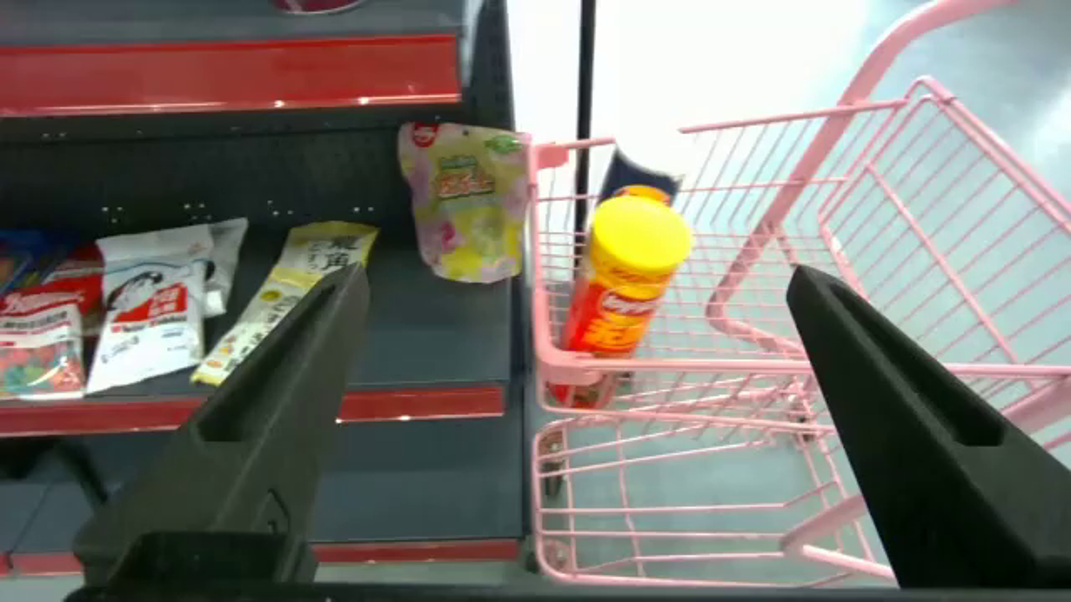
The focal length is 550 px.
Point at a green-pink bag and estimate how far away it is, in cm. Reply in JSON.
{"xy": [456, 199], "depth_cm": 69.6}
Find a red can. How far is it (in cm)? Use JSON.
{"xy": [618, 301], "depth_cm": 38.6}
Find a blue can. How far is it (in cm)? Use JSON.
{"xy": [645, 168], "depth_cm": 44.0}
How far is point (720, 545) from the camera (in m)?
1.01
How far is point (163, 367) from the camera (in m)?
0.66
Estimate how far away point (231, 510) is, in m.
0.06
